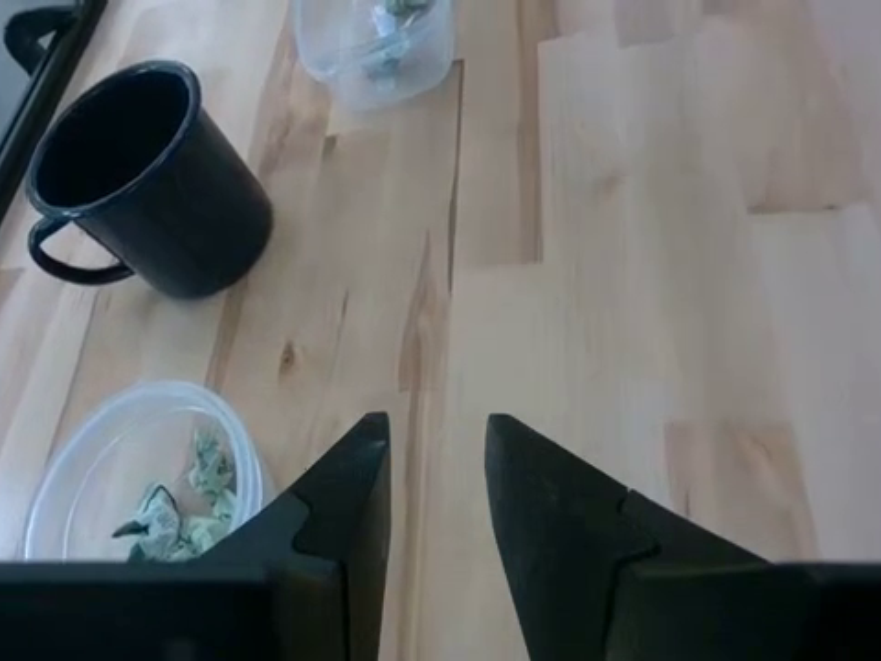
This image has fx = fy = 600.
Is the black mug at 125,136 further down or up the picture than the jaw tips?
up
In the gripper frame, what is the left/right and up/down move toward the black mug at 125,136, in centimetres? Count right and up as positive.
[-16, 5]
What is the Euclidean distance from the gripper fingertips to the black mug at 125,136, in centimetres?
30
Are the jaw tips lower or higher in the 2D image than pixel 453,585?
higher
